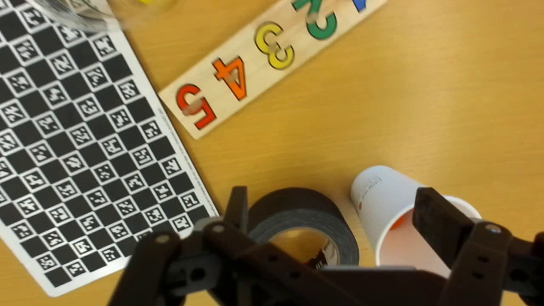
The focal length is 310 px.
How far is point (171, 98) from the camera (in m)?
0.285
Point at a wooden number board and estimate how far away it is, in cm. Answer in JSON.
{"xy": [301, 24], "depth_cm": 27.2}
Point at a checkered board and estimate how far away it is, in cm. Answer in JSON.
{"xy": [100, 183], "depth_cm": 30.4}
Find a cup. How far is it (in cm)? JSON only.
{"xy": [384, 189], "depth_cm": 27.1}
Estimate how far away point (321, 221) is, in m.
0.293
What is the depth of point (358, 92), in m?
0.306
